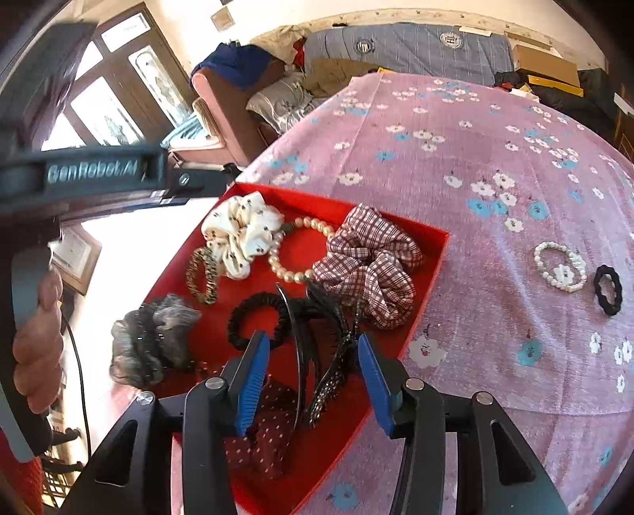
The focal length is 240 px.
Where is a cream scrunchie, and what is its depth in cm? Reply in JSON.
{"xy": [238, 229], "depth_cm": 22.8}
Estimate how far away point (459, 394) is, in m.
0.13
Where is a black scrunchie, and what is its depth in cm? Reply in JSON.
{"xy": [256, 301], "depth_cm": 20.5}
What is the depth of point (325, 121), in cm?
34.7
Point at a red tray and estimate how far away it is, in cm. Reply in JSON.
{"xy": [316, 451], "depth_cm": 13.5}
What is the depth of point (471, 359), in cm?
13.8
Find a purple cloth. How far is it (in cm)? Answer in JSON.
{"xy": [491, 167], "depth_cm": 21.3}
